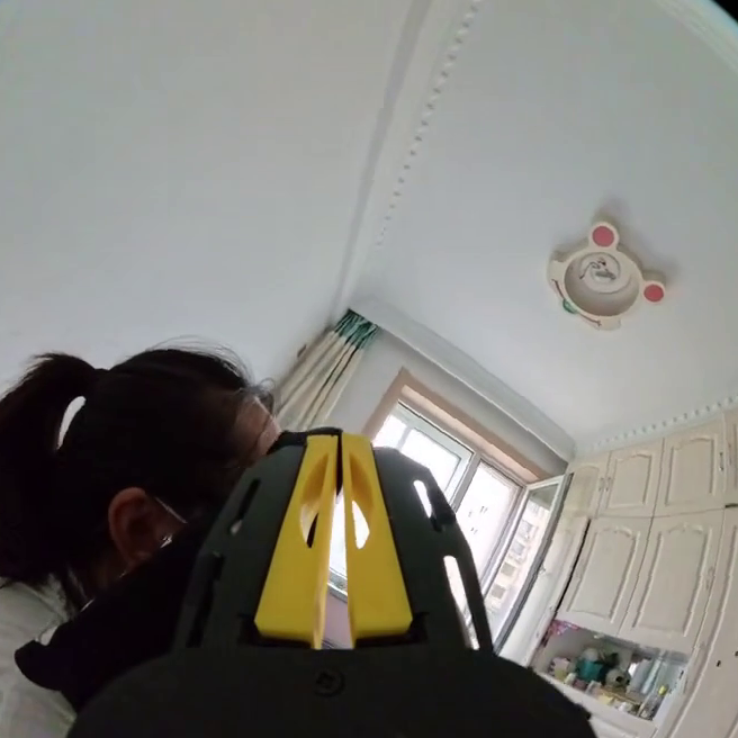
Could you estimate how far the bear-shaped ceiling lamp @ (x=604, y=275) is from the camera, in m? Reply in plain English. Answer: The estimated depth of the bear-shaped ceiling lamp @ (x=604, y=275) from the camera is 1.945 m.
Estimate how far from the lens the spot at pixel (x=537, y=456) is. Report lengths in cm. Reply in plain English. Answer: In this image, the depth of the spot at pixel (x=537, y=456) is roughly 336.9 cm.
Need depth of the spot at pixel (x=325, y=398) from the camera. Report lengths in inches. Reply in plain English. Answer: Relative to the camera, the spot at pixel (x=325, y=398) sits at a depth of 129.3 in.
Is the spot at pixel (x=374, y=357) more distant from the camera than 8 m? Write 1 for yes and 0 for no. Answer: 0
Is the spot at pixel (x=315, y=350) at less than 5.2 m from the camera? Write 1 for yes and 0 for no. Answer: 1
